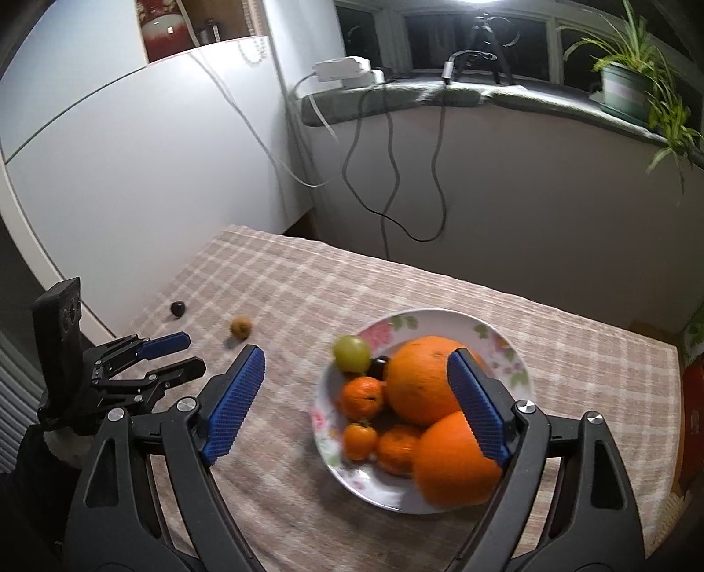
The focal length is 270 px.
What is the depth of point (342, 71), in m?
0.467
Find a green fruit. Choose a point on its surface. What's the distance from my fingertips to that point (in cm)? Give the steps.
Where the fingertips would meet: at (356, 352), depth ≈ 12.9 cm
Green fruit: at (350, 350), depth ≈ 20.7 cm
Ahead = object depth - fingertip depth = 20.7 - 12.9 = 7.8 cm
Right of the fingertips ≈ -0.3 cm
Down from the fingertips ≈ 2.0 cm
Distance = sqrt(ahead^2 + right^2 + down^2) = sqrt(7.8^2 + (-0.3)^2 + 2.0^2) = 8.1 cm
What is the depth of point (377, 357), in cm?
23.9
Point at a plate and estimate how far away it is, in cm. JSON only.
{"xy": [387, 491], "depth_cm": 14.6}
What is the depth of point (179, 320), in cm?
34.7
